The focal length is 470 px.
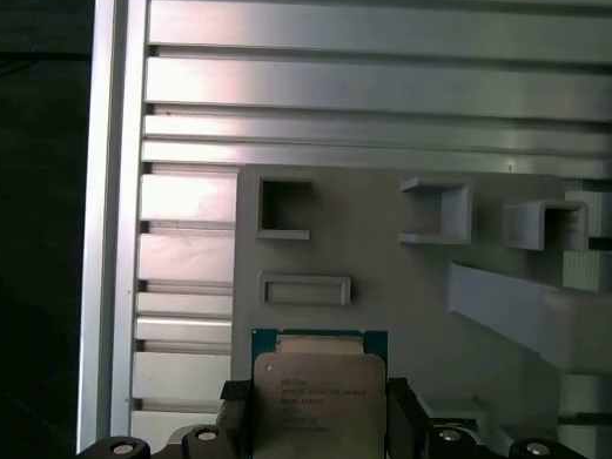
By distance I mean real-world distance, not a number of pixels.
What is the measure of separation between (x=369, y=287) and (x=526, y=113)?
160 millimetres

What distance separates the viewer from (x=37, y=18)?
1123 millimetres

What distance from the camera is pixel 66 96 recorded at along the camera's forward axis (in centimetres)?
112.5

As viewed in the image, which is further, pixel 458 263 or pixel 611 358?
pixel 458 263

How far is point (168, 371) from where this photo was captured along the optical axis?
1.024 ft

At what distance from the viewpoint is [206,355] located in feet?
1.026

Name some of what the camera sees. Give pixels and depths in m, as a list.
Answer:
- cpu (318, 405): 0.150 m

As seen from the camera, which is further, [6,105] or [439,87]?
[6,105]

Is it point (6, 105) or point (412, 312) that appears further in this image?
point (6, 105)

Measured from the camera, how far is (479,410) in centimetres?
29.3

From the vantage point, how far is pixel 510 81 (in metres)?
0.317

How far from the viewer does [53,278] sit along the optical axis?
1.127 metres

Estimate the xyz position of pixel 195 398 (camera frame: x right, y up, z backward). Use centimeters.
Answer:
(-7.4, -11.3, -31.3)

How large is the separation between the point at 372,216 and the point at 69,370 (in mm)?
1086

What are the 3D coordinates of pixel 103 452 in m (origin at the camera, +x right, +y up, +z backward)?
(-0.044, -0.049, -0.101)

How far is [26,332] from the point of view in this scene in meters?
1.123

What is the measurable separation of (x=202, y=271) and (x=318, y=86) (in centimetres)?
14.7

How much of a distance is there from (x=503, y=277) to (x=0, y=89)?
1291 mm
